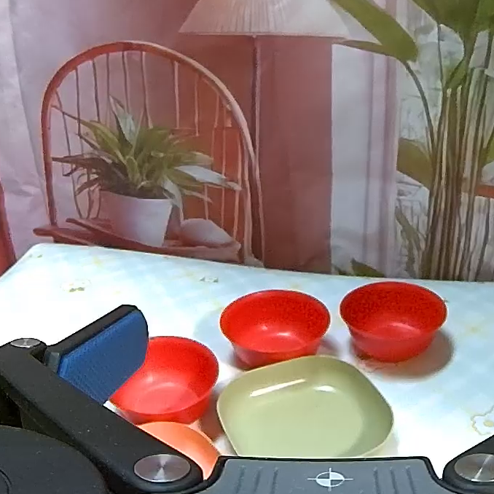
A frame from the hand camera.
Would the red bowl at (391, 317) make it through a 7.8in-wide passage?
yes
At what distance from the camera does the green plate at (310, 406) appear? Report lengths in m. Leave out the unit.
0.506
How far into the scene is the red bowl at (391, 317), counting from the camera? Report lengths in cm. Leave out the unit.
63.4
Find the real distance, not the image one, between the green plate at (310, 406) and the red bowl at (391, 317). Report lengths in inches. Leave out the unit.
6.6
